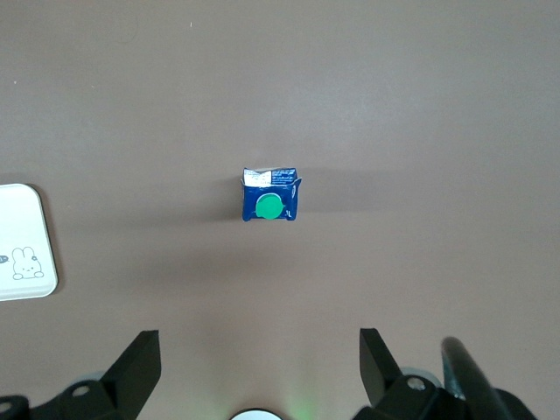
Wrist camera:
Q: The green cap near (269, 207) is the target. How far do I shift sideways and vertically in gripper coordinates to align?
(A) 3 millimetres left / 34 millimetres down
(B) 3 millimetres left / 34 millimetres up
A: B
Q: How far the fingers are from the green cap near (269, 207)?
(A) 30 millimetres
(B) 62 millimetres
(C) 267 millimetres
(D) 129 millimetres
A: C
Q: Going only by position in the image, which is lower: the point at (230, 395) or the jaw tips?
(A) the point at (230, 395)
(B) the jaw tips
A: A
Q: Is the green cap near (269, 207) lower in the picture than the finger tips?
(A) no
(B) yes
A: A
